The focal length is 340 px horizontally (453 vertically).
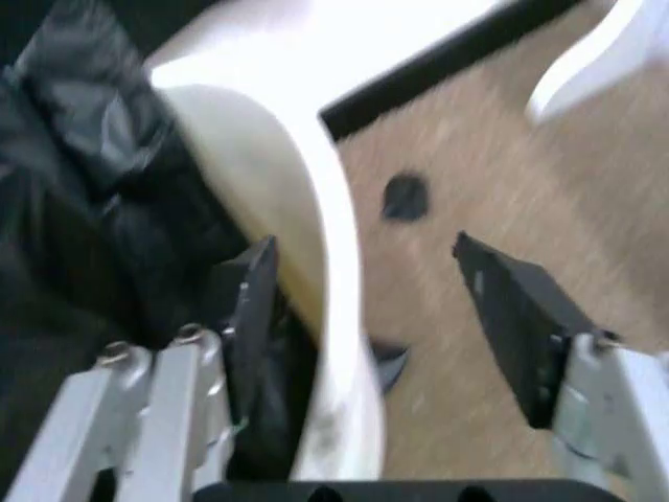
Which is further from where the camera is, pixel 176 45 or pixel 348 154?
pixel 348 154

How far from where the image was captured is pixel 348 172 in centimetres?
48.7

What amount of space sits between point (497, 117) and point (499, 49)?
0.09 metres

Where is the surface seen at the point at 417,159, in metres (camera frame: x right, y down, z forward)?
(0.118, -0.094, 0.461)

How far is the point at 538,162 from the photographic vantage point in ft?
1.34

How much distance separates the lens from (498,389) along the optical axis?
33.6 centimetres

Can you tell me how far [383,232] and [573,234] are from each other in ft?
0.69

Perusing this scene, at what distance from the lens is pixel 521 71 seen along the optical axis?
46.2cm

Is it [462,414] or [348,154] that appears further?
[348,154]

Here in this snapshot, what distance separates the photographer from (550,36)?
0.47 meters

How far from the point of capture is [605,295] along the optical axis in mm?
337

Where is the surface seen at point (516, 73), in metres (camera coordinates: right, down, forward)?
(0.255, -0.184, 0.463)

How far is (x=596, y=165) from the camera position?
38.6cm

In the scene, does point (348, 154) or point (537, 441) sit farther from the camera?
point (348, 154)

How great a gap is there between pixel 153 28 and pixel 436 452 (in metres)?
0.42

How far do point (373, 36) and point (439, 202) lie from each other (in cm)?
17.8

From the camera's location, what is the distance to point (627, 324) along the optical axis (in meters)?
0.32

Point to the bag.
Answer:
[84, 209]
